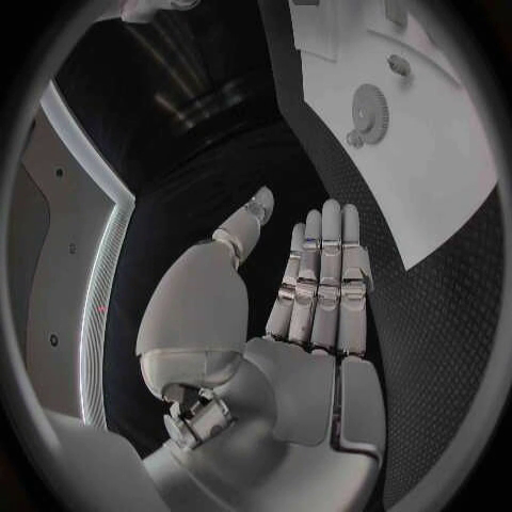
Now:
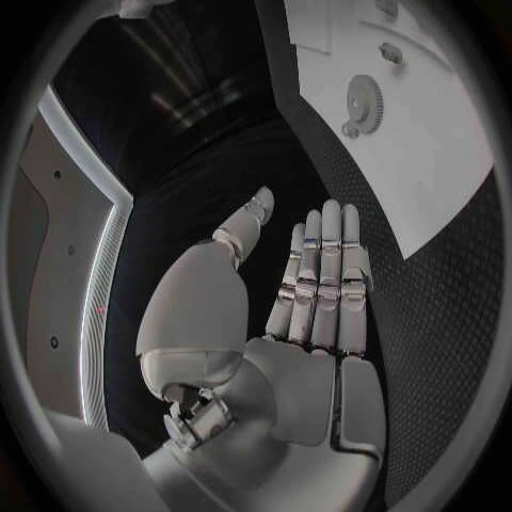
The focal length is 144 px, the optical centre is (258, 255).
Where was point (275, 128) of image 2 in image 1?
[278, 131]
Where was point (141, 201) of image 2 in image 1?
[143, 201]
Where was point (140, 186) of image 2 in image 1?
[142, 186]
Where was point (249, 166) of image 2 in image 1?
[251, 169]
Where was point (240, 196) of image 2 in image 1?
[241, 197]
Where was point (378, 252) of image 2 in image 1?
[379, 260]
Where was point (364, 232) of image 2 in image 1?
[366, 239]
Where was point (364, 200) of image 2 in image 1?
[366, 208]
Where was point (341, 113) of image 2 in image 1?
[346, 122]
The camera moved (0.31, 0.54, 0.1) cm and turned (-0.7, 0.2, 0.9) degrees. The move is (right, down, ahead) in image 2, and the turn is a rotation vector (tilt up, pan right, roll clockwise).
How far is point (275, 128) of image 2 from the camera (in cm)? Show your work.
Same point in image 1: (278, 131)
Lens distortion: too large to triangulate
Estimated depth ~ 104.4 cm
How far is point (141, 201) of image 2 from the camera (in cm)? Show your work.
Same point in image 1: (143, 201)
Lens distortion: too large to triangulate
Estimated depth ~ 124.1 cm
